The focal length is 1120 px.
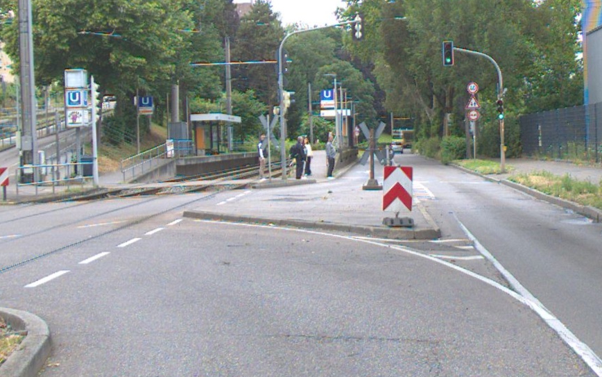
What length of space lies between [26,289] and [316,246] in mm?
5351

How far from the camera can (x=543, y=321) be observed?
9928 mm

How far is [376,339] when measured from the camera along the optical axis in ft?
29.6

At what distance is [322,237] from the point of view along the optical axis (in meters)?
18.3

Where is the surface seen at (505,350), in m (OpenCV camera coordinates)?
(1.54, 1.17, 8.42)

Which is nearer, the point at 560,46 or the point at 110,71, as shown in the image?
the point at 110,71

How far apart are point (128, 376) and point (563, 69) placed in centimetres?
7342

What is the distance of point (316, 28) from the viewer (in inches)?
1679

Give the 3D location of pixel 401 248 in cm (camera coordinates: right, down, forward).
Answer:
(147, 84, 1635)

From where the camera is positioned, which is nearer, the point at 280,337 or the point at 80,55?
the point at 280,337

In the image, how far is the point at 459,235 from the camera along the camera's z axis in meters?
18.7

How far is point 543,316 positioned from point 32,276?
20.5ft

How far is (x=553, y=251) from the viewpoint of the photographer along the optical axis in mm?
16232

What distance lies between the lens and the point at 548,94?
7523 cm

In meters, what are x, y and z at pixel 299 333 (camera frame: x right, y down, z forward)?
(0.00, 1.13, 9.31)

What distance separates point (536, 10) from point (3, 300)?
62606 millimetres

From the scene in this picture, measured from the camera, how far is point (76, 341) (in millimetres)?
8873

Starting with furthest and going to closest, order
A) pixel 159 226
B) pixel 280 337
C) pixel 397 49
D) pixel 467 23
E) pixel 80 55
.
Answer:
pixel 397 49
pixel 467 23
pixel 80 55
pixel 159 226
pixel 280 337

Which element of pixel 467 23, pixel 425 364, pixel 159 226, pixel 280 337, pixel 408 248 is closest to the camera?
pixel 425 364

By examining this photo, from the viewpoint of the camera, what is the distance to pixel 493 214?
24.0 meters

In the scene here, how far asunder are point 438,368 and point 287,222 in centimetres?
1299

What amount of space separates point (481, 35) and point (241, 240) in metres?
46.9

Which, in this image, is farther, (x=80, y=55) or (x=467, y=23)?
(x=467, y=23)
